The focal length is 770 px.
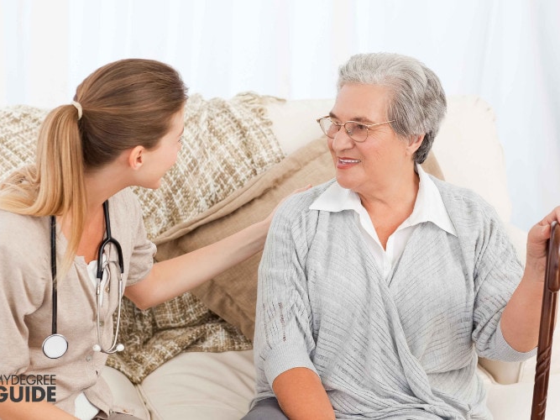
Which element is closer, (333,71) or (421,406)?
(421,406)

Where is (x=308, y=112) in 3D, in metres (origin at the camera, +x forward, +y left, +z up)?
(2.42, -0.09, 0.31)

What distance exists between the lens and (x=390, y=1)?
331 cm

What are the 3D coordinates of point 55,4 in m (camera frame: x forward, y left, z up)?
(2.92, 0.86, 0.79)

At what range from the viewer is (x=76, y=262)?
1504 mm

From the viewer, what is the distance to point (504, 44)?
350 cm

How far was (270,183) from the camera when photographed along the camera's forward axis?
2.20m

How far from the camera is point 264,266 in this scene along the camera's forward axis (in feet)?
5.87

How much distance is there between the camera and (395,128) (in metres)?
1.71

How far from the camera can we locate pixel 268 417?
1630 mm

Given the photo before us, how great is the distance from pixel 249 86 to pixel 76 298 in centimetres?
187

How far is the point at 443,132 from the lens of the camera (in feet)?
7.92

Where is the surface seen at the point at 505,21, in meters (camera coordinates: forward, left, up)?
(3.48, -1.02, 0.85)

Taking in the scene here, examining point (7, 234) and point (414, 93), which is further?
point (414, 93)

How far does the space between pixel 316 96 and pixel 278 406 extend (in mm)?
1880

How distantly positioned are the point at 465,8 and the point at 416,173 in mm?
1805

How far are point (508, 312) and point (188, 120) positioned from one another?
1.15 meters

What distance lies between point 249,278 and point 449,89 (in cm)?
175

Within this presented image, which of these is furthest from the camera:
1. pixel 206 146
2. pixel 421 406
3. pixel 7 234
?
pixel 206 146

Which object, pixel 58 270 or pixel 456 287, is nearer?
pixel 58 270

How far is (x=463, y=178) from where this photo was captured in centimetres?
236

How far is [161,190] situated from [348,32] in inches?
54.4

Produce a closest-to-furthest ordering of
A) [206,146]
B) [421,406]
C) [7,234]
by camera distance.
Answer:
[7,234]
[421,406]
[206,146]
